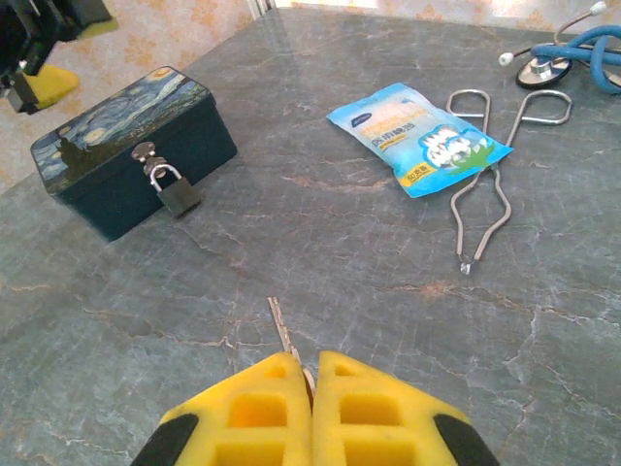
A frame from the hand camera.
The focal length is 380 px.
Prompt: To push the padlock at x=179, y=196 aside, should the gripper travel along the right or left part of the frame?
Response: Left.

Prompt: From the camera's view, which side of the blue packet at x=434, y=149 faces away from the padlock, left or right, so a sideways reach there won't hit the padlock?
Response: Right.

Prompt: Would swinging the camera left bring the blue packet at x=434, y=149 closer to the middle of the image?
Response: No.

